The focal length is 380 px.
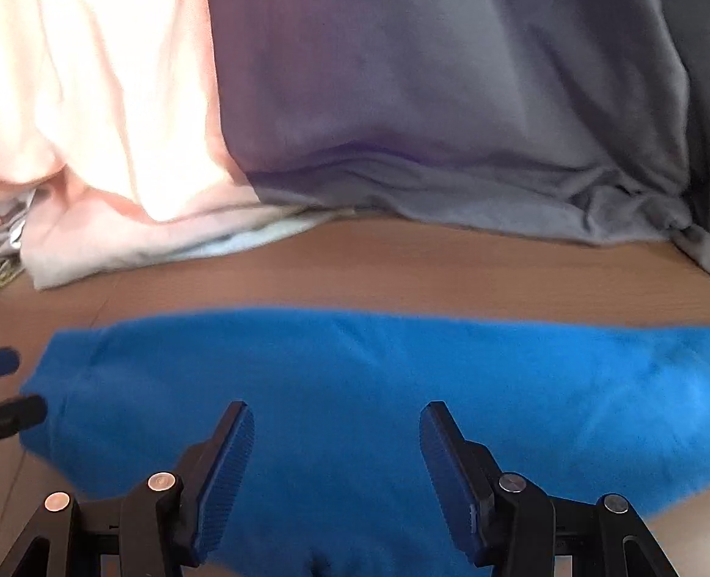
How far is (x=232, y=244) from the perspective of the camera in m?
0.374

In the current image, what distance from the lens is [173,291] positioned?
0.338m

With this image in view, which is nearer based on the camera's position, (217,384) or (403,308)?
(217,384)

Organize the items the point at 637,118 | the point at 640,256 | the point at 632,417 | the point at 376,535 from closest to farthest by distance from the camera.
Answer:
1. the point at 376,535
2. the point at 632,417
3. the point at 637,118
4. the point at 640,256

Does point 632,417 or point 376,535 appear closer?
point 376,535

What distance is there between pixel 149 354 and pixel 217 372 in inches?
2.15

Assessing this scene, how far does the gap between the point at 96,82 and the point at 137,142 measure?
0.261 feet

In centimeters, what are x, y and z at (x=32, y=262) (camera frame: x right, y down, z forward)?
(-39.5, -3.8, 34.2)

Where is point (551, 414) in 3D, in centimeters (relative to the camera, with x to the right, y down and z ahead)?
(12.8, 8.0, 21.3)

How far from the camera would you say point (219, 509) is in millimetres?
73

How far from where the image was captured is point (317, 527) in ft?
0.536

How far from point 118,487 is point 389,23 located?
1.153ft

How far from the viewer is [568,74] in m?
0.277

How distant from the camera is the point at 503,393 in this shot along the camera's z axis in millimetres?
228

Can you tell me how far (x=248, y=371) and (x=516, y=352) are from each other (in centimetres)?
18.5

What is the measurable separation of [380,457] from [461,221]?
0.839ft

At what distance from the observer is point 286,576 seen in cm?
14.7

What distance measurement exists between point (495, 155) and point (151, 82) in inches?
12.73

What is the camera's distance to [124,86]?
0.244m

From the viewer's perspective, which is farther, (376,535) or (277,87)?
(277,87)

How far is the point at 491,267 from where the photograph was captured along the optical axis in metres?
0.326

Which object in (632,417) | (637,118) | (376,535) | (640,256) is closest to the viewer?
(376,535)

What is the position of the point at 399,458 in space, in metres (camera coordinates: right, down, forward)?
(0.025, 0.093, 0.194)
